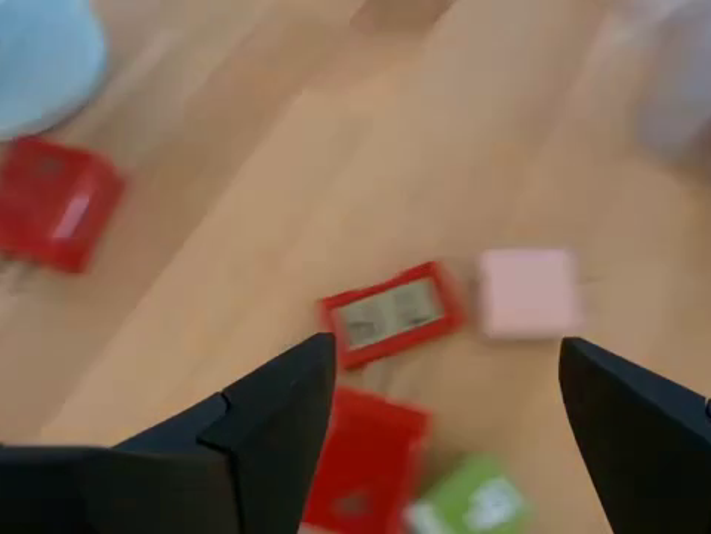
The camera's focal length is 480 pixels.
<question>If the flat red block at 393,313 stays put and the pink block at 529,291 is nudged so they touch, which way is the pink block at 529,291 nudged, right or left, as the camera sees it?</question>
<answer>left</answer>
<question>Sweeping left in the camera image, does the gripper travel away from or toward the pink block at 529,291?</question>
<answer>away from</answer>
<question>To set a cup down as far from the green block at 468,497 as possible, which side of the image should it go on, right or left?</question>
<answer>left</answer>
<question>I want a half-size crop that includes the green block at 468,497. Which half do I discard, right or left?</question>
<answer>left</answer>
